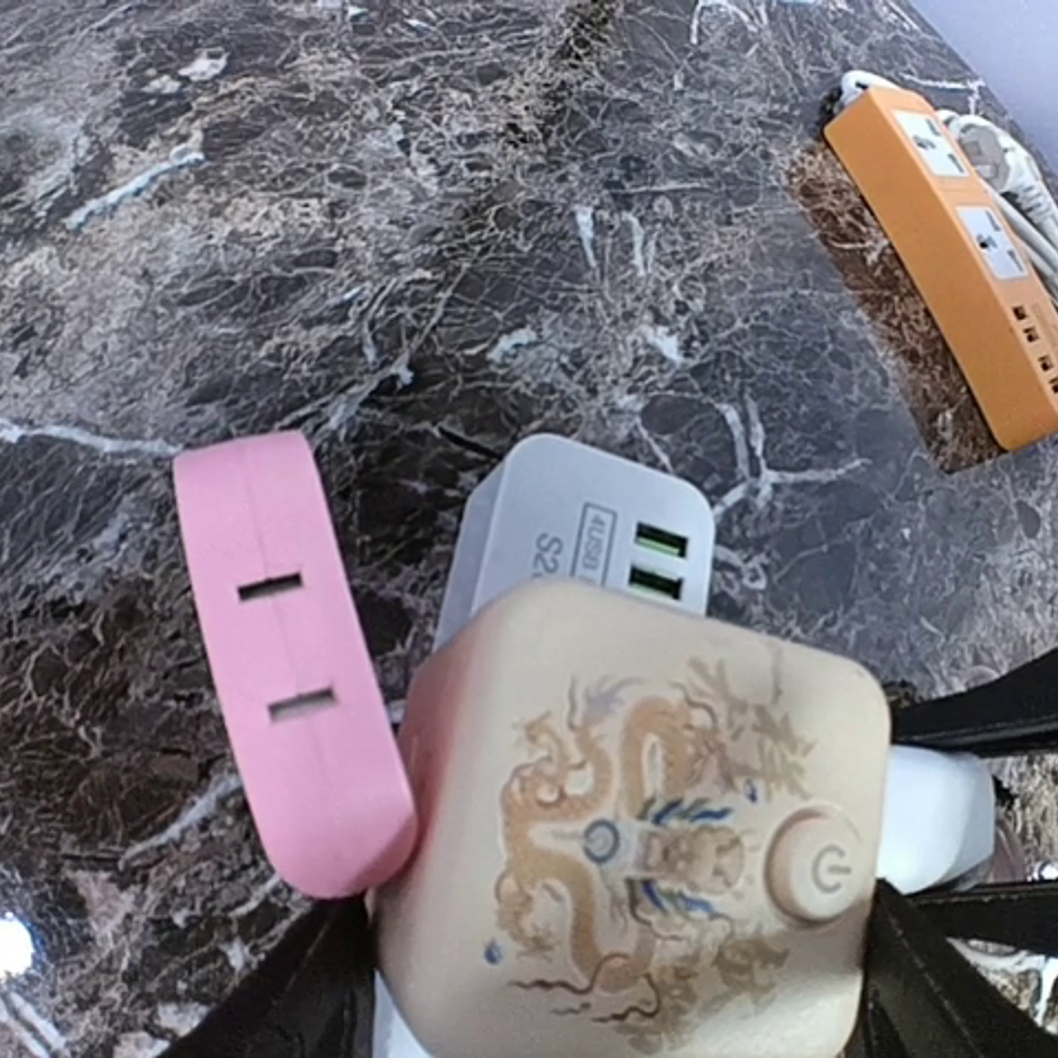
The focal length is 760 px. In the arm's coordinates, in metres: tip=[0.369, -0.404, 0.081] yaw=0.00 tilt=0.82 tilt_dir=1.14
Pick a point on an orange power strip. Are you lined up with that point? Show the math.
Orange power strip: pixel (962, 276)
Going straight down, the gripper lands at: (612, 932)
Offset right in the image ≈ 0.174 m
Offset up in the image ≈ 0.194 m
Image right, in the arm's axes = (cos(yaw), sin(yaw)) = (cos(0.00), sin(0.00)) = (1.000, 0.000)
Image up, in the arm's axes = (-sin(yaw), cos(yaw)) = (0.000, 1.000)
Move = offset right × image right + offset up × image up = 0.174 × (1.000, 0.000) + 0.194 × (0.000, 1.000) = (0.174, 0.194) m
Goal = tip + move = (0.369, -0.404) + (0.174, 0.194) = (0.543, -0.210) m
Distance to move = √(0.174² + 0.194²) = 0.261 m
Lined up (within 0.02 m)? 0.261 ≥ 0.02, so no
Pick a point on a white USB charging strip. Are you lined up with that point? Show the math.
White USB charging strip: pixel (569, 519)
Going straight down, the gripper lands at: (612, 932)
Offset right in the image ≈ 0.009 m (measured in the arm's xy plane; from this camera angle, the point appears left of the landing spot)
Offset up in the image ≈ 0.071 m
Image right, in the arm's axes = (cos(yaw), sin(yaw)) = (cos(0.00), sin(0.00)) = (1.000, 0.000)
Image up, in the arm's axes = (-sin(yaw), cos(yaw)) = (0.000, 1.000)
Move = offset right × image right + offset up × image up = 0.009 × (1.000, 0.000) + 0.071 × (0.000, 1.000) = (0.009, 0.071) m
Goal = tip + move = (0.369, -0.404) + (0.009, 0.071) = (0.378, -0.333) m
Distance to move = √(0.009² + 0.071²) = 0.072 m
Lined up (within 0.02 m)? 0.072 ≥ 0.02, so no
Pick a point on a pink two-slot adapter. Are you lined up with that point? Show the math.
Pink two-slot adapter: pixel (294, 662)
Going straight down, the gripper lands at: (612, 932)
Offset right in the image ≈ -0.043 m
Offset up in the image ≈ 0.032 m
Image right, in the arm's axes = (cos(yaw), sin(yaw)) = (cos(0.00), sin(0.00)) = (1.000, 0.000)
Image up, in the arm's axes = (-sin(yaw), cos(yaw)) = (0.000, 1.000)
Move = offset right × image right + offset up × image up = -0.043 × (1.000, 0.000) + 0.032 × (0.000, 1.000) = (-0.043, 0.032) m
Goal = tip + move = (0.369, -0.404) + (-0.043, 0.032) = (0.326, -0.372) m
Distance to move = √((-0.043)² + 0.032²) = 0.054 m
Lined up (within 0.02 m)? 0.054 ≥ 0.02, so no
